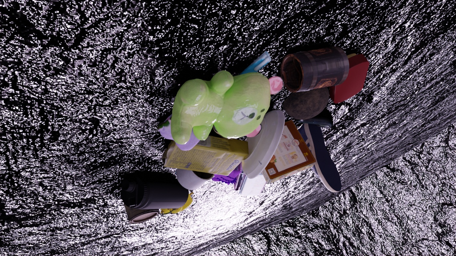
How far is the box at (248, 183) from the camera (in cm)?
102.8
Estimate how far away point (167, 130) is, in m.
0.65
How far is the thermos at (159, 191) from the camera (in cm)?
86.7
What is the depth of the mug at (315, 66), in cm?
66.4
